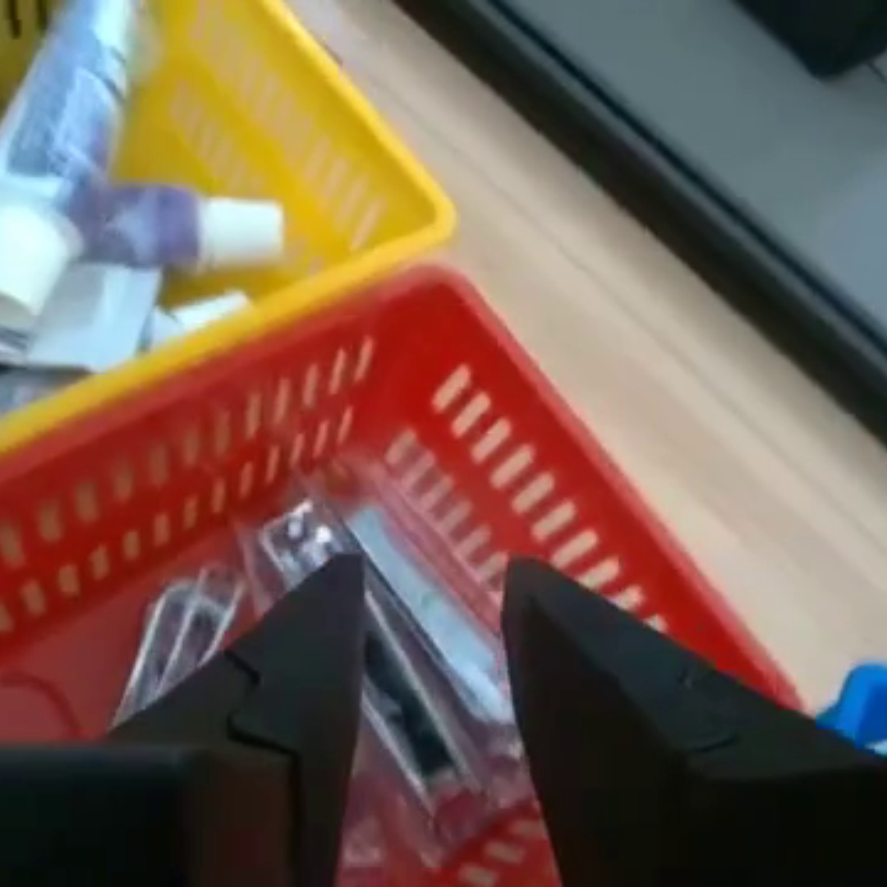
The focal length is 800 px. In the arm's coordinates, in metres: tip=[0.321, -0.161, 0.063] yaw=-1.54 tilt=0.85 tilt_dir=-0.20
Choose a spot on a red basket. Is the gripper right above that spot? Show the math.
Red basket: pixel (87, 530)
Going straight down, the gripper lands at: (337, 683)
Gap right in the picture ≈ -0.053 m
Gap up in the picture ≈ 0.020 m
Picture right, in the arm's axes = (cos(yaw), sin(yaw)) = (cos(-1.54), sin(-1.54)) = (0.031, -1.000)
Picture up, in the arm's axes = (-sin(yaw), cos(yaw)) = (1.000, 0.031)
Move = gap right · picture right + gap up · picture up = -0.053 · (0.031, -1.000) + 0.020 · (1.000, 0.031) = (0.018, 0.054) m
Target = tip + move = (0.321, -0.161) + (0.018, 0.054) = (0.339, -0.107) m
Length of the move = √(0.018² + 0.054²) = 0.057 m
Lined up (within 0.02 m)? 0.057 ≥ 0.02, so no
